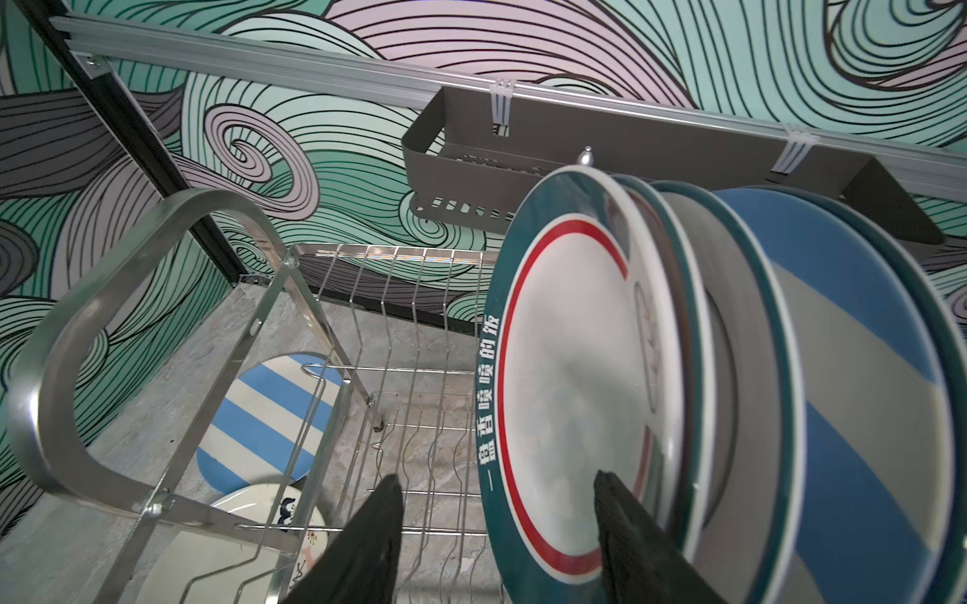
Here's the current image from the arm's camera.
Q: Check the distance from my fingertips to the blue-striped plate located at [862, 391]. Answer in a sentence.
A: Measured from the fingertips, the blue-striped plate located at [862, 391] is 11 cm away.
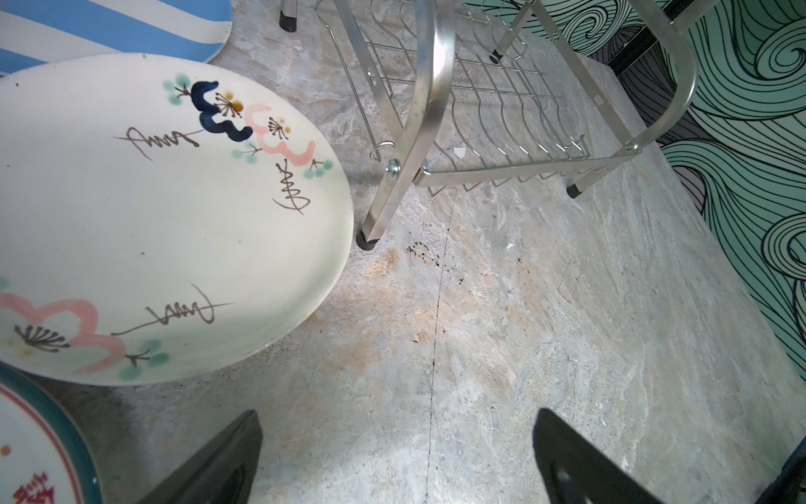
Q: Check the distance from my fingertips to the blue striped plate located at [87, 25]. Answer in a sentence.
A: Measured from the fingertips, the blue striped plate located at [87, 25] is 31 cm away.
